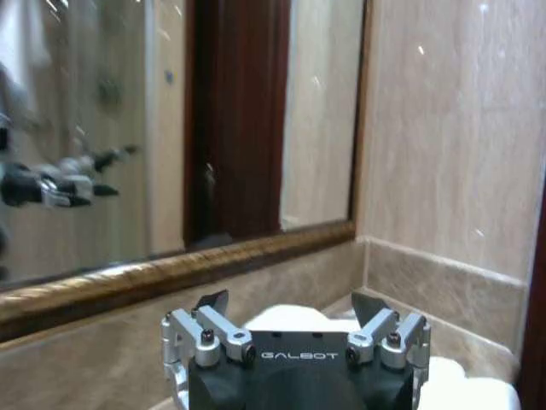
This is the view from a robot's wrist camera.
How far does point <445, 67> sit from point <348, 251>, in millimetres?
438 millimetres
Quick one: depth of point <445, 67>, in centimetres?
70.7 centimetres
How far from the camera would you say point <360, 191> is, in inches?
30.5 inches
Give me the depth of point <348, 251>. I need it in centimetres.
78.4 centimetres
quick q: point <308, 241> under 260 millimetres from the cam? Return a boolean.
false
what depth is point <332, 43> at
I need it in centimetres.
95.8 centimetres
